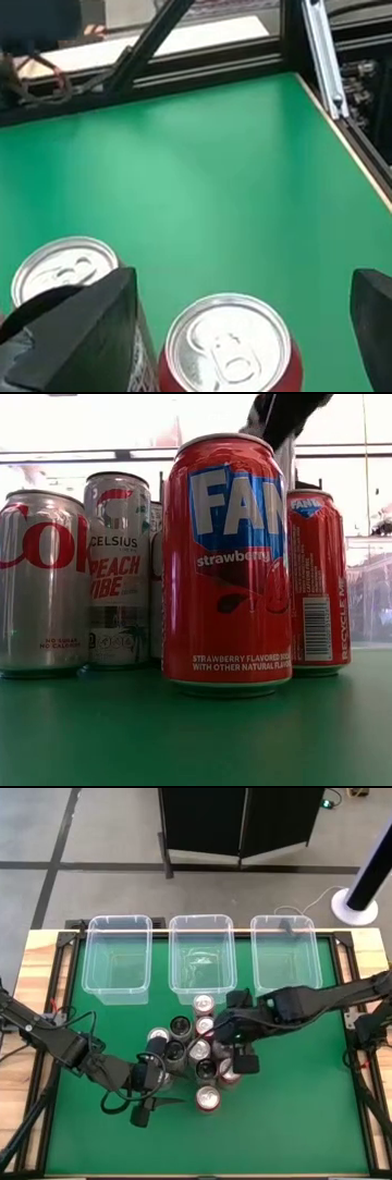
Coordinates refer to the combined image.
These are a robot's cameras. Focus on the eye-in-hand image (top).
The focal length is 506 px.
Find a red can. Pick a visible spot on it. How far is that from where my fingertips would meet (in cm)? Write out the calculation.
Where the fingertips would meet: pixel (247, 288), depth: about 11.0 cm
Red can: pixel (226, 383), depth: about 20.4 cm
Forward = object depth - fingertip depth = 20.4 - 11.0 = 9.4 cm
Right of the fingertips: about 0.0 cm
Down from the fingertips: about 5.5 cm
Total distance = sqrt(forward^2 + right^2 + down^2) = sqrt(9.4^2 + 0.0^2 + 5.5^2) = 10.9 cm
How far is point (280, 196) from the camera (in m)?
0.46
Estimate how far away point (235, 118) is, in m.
0.56
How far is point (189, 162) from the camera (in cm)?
51.0
